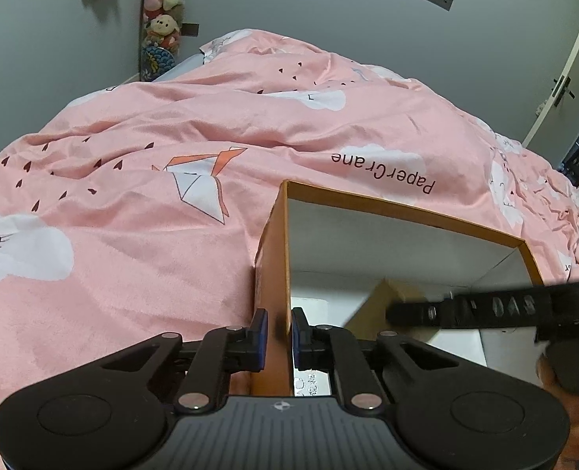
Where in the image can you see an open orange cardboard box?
(274,266)

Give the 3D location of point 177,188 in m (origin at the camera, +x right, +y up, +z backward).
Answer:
(-0.106, 0.045, -0.265)

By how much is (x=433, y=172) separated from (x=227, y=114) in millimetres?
319

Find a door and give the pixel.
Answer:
[564,85]

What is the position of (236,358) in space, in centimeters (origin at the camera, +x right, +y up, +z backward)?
(-1.9, -4.3, -9.6)

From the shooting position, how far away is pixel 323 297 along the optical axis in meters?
0.285

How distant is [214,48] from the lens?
2.499 ft

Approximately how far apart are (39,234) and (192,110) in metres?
0.252

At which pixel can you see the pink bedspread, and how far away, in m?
(142, 203), 0.246 m

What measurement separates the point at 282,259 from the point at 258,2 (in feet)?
6.125

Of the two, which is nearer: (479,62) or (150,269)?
(150,269)

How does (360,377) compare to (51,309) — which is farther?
(51,309)

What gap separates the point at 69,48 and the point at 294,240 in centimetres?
148.0

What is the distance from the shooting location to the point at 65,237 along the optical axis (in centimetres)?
19.2

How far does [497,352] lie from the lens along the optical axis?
27.3 centimetres

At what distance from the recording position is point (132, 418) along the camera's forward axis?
0.156ft

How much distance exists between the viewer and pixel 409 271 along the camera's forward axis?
30.4 centimetres

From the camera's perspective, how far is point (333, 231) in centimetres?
24.5

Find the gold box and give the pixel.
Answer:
[379, 309]

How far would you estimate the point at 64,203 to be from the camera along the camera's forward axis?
0.738 feet

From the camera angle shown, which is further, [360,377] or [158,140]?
[158,140]
